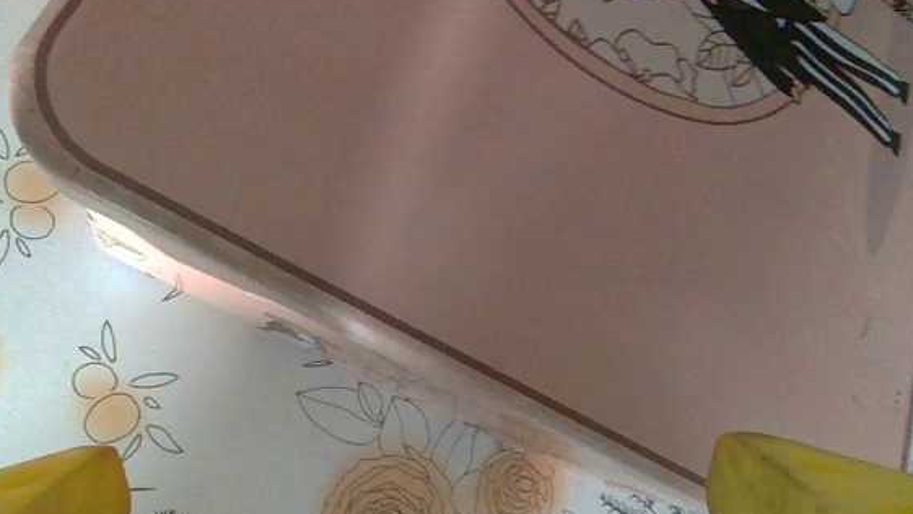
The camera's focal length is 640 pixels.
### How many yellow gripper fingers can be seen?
Two

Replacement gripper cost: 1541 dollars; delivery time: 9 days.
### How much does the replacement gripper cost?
The replacement gripper costs 1541 dollars.

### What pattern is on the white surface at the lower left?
It has outlined flowers, leaves and round orange fruit-like shapes.

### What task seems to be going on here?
Possibly handling a pink tray or box

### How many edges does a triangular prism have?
Nine edges

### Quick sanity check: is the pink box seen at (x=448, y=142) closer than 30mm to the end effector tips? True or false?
False.

